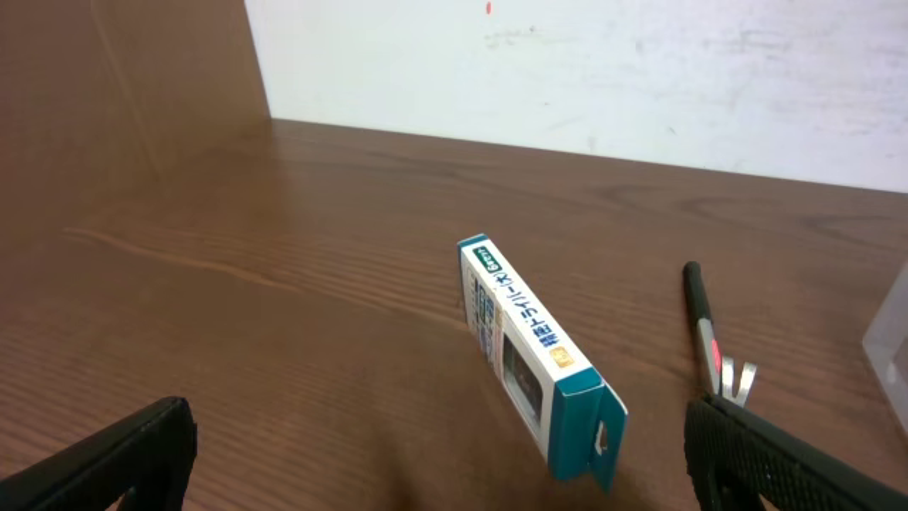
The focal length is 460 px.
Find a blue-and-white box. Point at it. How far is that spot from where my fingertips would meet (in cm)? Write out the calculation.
Where the fingertips would meet: at (452, 419), depth ≈ 9.5 cm
Blue-and-white box: at (569, 405), depth ≈ 20.7 cm
Ahead = object depth − fingertip depth = 20.7 − 9.5 = 11.2 cm
Right of the fingertips ≈ 5.2 cm
Down from the fingertips ≈ 3.3 cm
Straight-line distance = √(ahead² + right² + down²) = √(11.2² + 5.2² + 3.3²) = 12.8 cm
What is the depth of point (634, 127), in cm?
56.2
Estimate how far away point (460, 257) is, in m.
0.302
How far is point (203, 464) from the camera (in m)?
0.089
